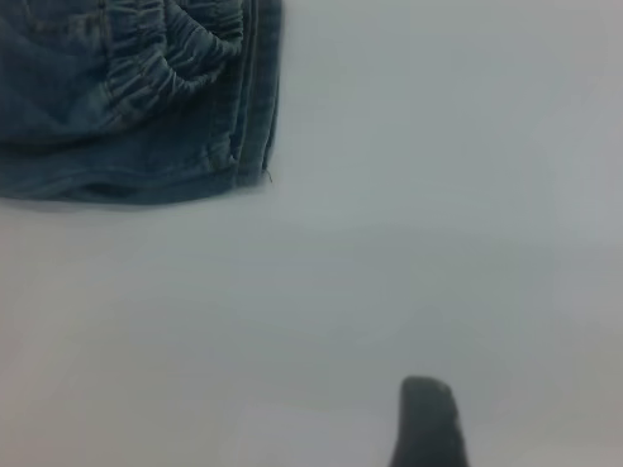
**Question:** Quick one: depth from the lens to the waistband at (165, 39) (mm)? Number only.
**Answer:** 550

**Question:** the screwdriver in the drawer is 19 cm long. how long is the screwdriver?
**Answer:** 19 cm

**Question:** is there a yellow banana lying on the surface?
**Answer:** no, there isn't

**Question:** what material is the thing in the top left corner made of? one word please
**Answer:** denim

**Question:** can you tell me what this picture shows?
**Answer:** a piece of dark blue denim clothing lies in the upper left of a plain pale surface, with a blurry dark shape poking in at the bottom edge.

